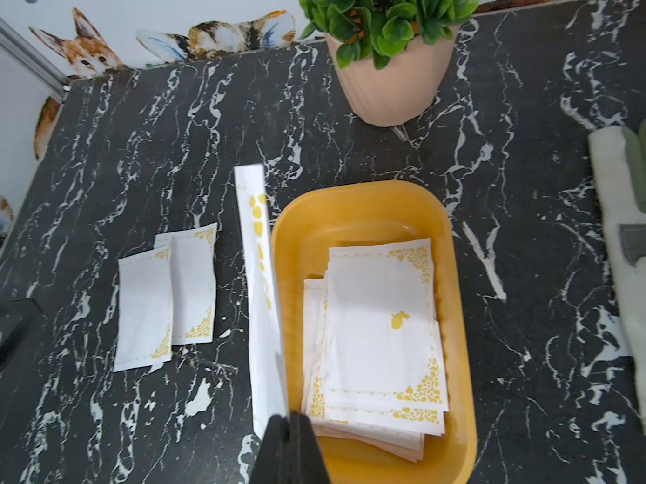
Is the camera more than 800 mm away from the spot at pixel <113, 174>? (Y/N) N.
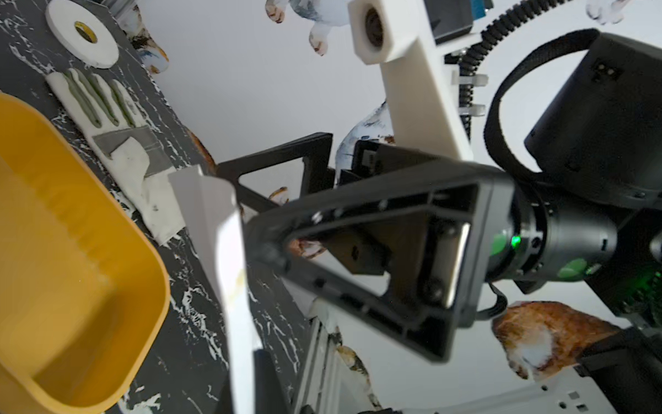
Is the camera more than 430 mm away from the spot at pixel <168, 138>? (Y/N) Y.
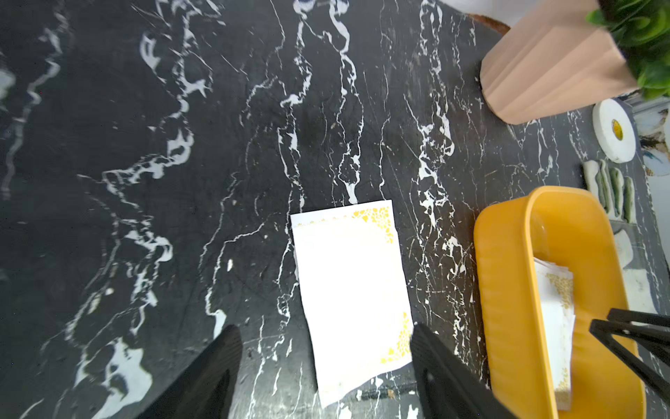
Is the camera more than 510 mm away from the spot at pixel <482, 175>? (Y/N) N.
